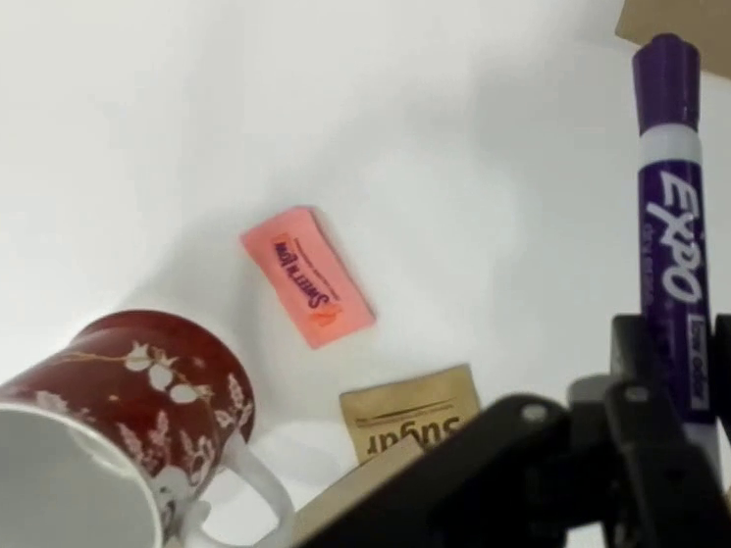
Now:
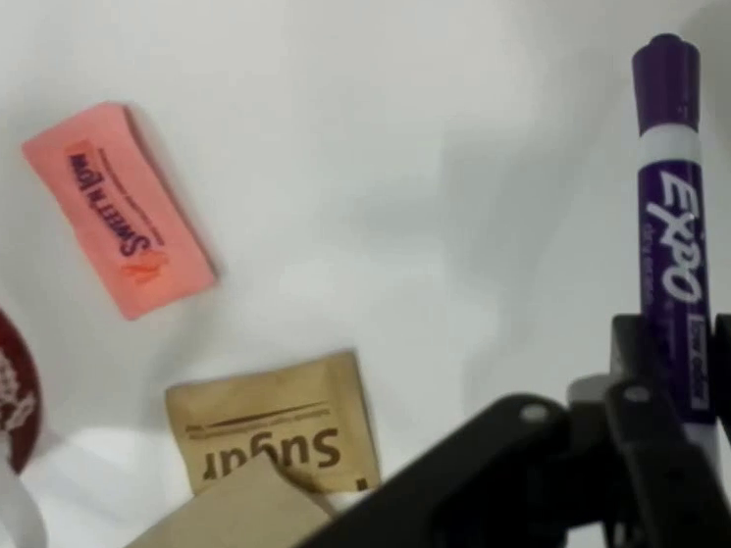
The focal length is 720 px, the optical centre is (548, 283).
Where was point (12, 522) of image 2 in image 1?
[260, 487]
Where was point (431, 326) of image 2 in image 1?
[520, 346]
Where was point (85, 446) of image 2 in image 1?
[286, 433]
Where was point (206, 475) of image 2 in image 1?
[369, 451]
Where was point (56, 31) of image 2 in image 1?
[262, 162]
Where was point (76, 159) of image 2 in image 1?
[278, 246]
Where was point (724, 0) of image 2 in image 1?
[718, 120]
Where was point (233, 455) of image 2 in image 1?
[388, 437]
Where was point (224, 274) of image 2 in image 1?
[379, 316]
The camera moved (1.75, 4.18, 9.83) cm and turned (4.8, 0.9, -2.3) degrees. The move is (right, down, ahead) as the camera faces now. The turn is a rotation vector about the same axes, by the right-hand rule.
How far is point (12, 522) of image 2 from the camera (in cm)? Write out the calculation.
Same point in image 1: (260, 487)
Lens distortion: small
Corrected for the turn = (260, 487) rotated by (-4.8, -0.9, 2.3) degrees = (229, 543)
Disparity in x = 229 - 12 = 217 px
Pixels from centre = 229 - 548 = -319 px
Depth = (focal length × move right - pixels from centre × move ahead) / disparity = (720 × 1.75 - (-319) × 9.83) / 217 = (1260 - (-3135.77)) / 217 = 4395.77 / 217 = 20.3 cm
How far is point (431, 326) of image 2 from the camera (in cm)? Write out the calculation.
Same point in image 1: (520, 346)
Lens distortion: small
Corrected for the turn = (520, 346) rotated by (-4.8, -0.9, 2.3) degrees = (505, 406)
Disparity in y = 406 - 326 = 80 px
Pixels from centre = 406 - 283 = 123 px
Depth = (focal length × move down - pixels from centre × move ahead) / disparity = (720 × 4.18 - 123 × 9.83) / 80 = (3009.6 - 1209.09) / 80 = 1800.51 / 80 = 22.5 cm
